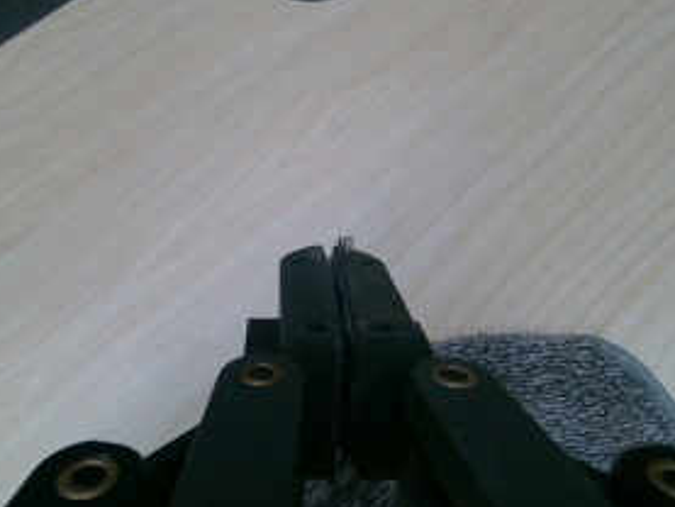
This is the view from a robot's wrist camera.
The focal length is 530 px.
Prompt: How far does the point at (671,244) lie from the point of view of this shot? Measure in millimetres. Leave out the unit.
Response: 225

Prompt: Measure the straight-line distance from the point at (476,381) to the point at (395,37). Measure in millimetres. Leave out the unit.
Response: 237

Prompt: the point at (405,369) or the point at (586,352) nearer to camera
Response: point at (405,369)

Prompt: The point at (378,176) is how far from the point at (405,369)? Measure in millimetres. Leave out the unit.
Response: 164

